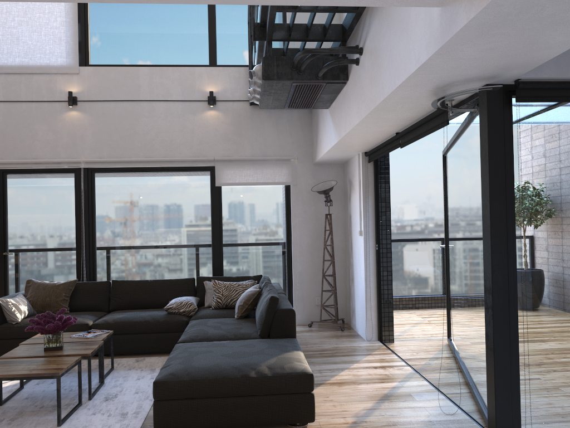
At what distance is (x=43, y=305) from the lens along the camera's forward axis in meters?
5.35

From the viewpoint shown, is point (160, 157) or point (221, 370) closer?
point (221, 370)

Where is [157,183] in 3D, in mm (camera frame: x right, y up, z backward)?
(-1613, 488, -6261)

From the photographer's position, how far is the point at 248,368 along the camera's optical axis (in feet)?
10.3

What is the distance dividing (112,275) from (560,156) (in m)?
5.14

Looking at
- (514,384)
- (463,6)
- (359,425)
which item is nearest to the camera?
(463,6)

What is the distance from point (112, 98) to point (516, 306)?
205 inches

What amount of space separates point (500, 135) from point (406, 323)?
405 cm

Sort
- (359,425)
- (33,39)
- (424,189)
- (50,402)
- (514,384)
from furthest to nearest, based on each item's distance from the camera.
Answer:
1. (424,189)
2. (33,39)
3. (50,402)
4. (359,425)
5. (514,384)

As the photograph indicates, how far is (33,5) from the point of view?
6.07 m

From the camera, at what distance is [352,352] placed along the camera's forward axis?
16.1ft

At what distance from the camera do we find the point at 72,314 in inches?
209

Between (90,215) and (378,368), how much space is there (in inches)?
156

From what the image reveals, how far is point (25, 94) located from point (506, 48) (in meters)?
5.72

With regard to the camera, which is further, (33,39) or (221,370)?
(33,39)

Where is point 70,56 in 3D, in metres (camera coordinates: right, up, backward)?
(-2.65, 2.04, -6.10)

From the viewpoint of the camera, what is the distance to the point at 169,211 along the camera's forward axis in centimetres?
627

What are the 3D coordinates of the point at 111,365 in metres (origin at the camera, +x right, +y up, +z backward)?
(-1.63, -1.34, -4.62)

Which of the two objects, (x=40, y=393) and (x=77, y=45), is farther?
(x=77, y=45)

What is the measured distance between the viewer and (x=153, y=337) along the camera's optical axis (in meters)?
4.95

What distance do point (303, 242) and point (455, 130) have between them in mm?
38553

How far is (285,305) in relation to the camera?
4275 millimetres

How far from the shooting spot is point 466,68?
2520 millimetres
